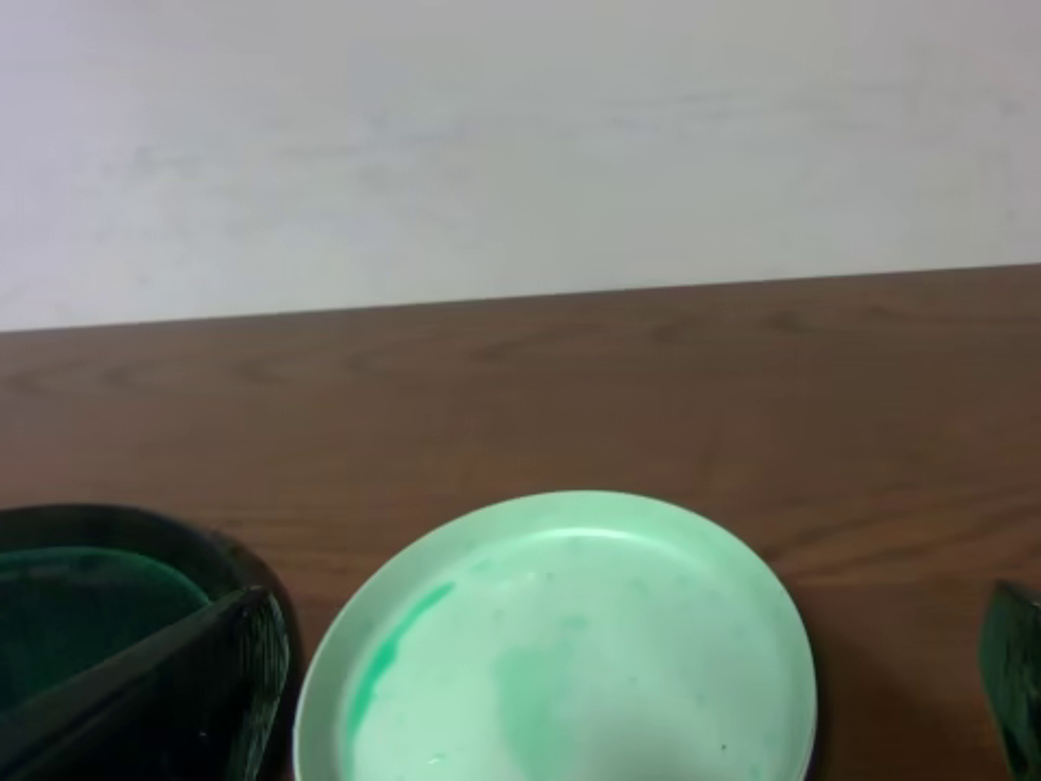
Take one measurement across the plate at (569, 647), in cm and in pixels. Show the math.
Real span: about 19.1 cm
Edges: (326, 636), (805, 636)
Apparent span = 805 - 326 = 479 px
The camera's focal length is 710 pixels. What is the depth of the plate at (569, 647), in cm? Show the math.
Distance = focal length * real span / apparent span = 710 * 19.1 / 479 = 28.3 cm
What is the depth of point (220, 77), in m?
0.55
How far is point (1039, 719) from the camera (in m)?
0.08
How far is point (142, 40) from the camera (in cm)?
54.0
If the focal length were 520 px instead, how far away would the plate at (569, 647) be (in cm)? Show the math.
Distance = focal length * real span / apparent span = 520 * 19.1 / 479 = 20.7 cm
